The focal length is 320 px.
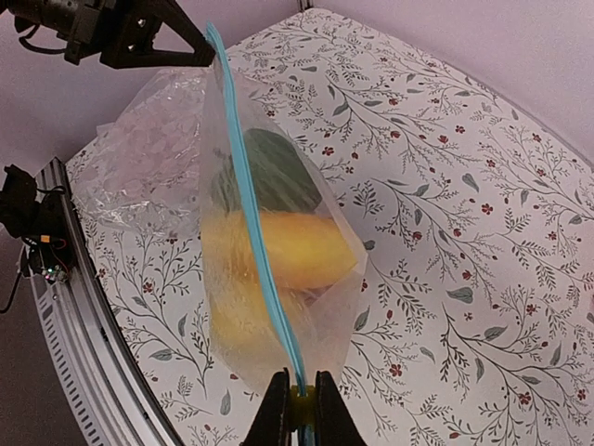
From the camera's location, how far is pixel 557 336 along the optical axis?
0.274 metres

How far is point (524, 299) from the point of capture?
0.998ft

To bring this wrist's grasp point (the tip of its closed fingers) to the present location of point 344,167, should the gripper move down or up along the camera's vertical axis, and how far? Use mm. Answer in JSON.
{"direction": "up", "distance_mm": 126}

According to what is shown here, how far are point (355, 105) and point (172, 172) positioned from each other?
1.013ft

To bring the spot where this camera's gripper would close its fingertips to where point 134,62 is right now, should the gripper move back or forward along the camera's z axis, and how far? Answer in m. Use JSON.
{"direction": "forward", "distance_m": 0.105}

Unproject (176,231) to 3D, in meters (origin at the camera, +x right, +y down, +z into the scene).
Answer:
(-0.167, 0.014, 0.414)

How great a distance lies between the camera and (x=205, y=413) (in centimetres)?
29.9

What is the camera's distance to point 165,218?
0.427 m

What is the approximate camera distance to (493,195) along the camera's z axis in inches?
14.73

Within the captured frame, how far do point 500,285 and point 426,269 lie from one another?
0.321ft

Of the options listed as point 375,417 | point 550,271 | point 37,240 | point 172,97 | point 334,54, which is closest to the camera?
point 375,417

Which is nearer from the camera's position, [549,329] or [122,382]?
[549,329]

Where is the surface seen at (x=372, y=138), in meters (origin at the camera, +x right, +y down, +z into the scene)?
(0.109, -0.120, 0.443)

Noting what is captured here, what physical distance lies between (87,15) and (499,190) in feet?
1.600

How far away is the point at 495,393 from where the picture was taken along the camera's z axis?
0.864 feet

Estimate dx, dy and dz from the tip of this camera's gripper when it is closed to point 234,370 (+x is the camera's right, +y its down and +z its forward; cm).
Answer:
(-7.0, 10.7, 21.7)

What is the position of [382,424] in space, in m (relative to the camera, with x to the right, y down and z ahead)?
(0.087, 0.208, 0.272)

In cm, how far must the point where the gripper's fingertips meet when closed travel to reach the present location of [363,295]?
25.9

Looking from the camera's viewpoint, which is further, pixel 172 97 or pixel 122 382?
pixel 172 97

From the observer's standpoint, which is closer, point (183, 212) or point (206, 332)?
point (206, 332)

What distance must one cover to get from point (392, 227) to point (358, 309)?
110 mm

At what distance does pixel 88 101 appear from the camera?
1.732 ft

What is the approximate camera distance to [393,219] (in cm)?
37.9

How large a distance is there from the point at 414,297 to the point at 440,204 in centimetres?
12.9

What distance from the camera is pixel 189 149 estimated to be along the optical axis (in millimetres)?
482

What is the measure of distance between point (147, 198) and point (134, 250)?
85 millimetres

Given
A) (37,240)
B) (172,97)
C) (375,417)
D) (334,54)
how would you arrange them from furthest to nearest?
(334,54), (172,97), (37,240), (375,417)
